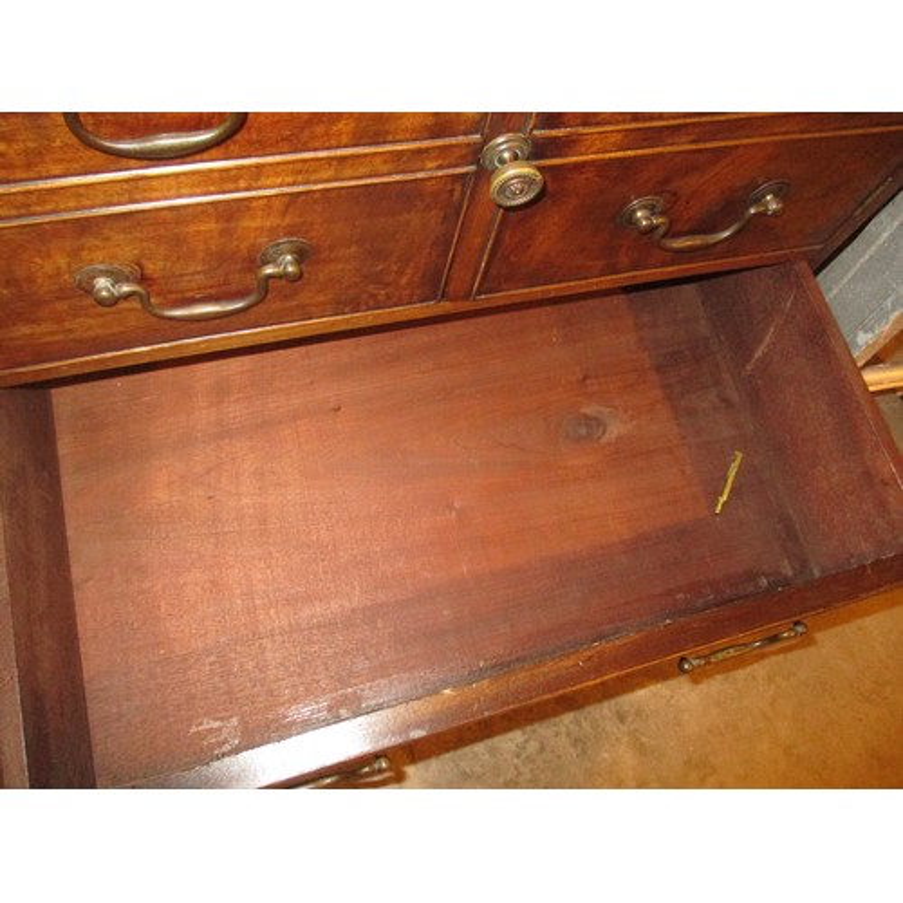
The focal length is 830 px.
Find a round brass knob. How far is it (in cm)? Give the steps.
Location: (512, 172)
Edges: (501, 136), (521, 204)
Apparent size = sqrt((521 - 501)^2 + (204 - 136)^2) = 71 px
Actual size: about 3.9 cm
Distance = focal length * actual size / apparent size = 830 * 3.9 / 71 = 45.6 cm
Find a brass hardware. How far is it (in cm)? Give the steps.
Location: (130, 284)
Edges: (78, 288), (300, 271)
Apparent size = sqrt((300 - 78)^2 + (288 - 271)^2) = 223 px
Actual size: about 12.3 cm
Distance = focal length * actual size / apparent size = 830 * 12.3 / 223 = 45.8 cm
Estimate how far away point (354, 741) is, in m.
0.491
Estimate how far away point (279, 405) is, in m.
0.673
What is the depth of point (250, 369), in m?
0.681
